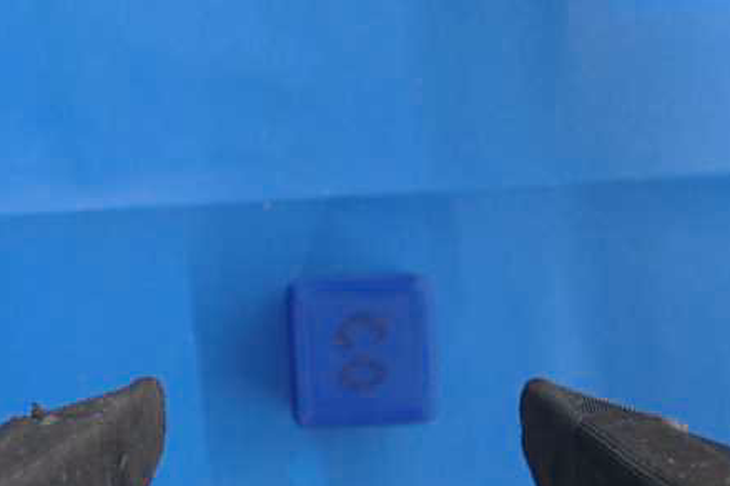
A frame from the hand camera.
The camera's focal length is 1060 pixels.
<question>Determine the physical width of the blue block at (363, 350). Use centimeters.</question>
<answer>3.8 cm</answer>
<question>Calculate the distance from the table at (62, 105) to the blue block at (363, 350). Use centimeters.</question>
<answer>12.1 cm</answer>
